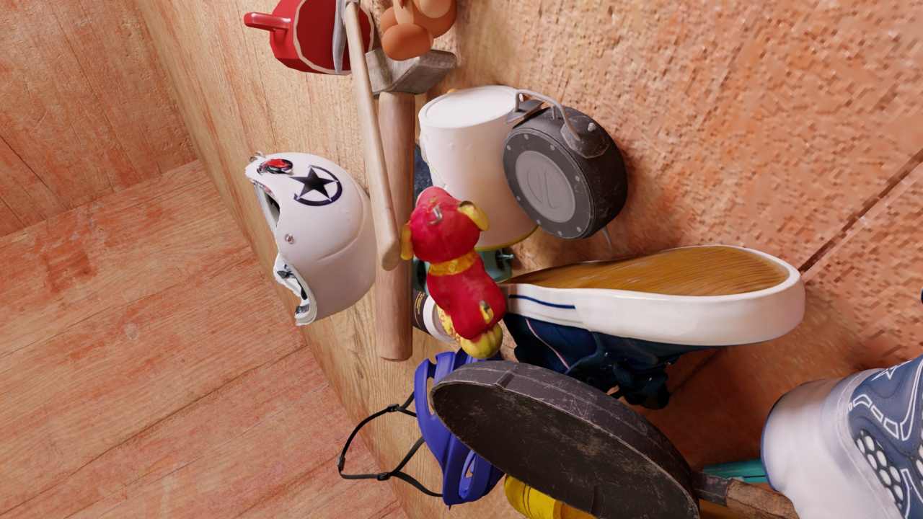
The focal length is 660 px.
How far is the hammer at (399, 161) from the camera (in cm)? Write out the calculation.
Edges: (412, 57), (410, 355)
Actual span parallel to the image plane: about 28.3 cm
Span in pixels = sqrt((412 - 410)^2 + (355 - 57)^2) = 298 px
Distance = focal length * actual span / span in pixels = 660 * 28.3 / 298 = 62.7 cm
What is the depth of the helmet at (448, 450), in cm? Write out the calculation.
Edges: (338, 472), (502, 472)
Actual span parallel to the image plane: about 19.8 cm
Span in pixels = 502 - 338 = 164 px
Distance = focal length * actual span / span in pixels = 660 * 19.8 / 164 = 79.7 cm
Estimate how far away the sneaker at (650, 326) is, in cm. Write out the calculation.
Edges: (514, 351), (804, 308)
Actual span parallel to the image plane: about 19.4 cm
Span in pixels = sqrt((804 - 514)^2 + (351 - 308)^2) = 293 px
Distance = focal length * actual span / span in pixels = 660 * 19.4 / 293 = 43.7 cm
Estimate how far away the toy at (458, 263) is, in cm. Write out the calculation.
Edges: (434, 186), (471, 356)
Actual span parallel to the image plane: about 13.0 cm
Span in pixels = sqrt((471 - 434)^2 + (356 - 186)^2) = 174 px
Distance = focal length * actual span / span in pixels = 660 * 13.0 / 174 = 49.3 cm
